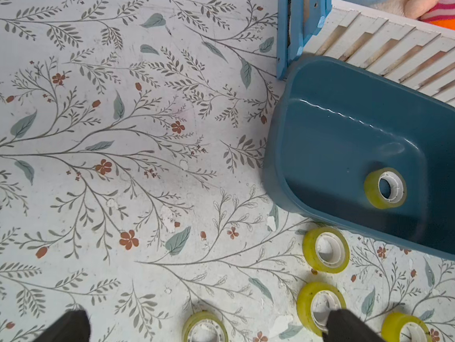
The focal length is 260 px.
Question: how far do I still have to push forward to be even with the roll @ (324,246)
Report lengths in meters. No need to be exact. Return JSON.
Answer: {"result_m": 0.17}

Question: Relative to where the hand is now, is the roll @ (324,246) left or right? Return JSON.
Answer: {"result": "right"}

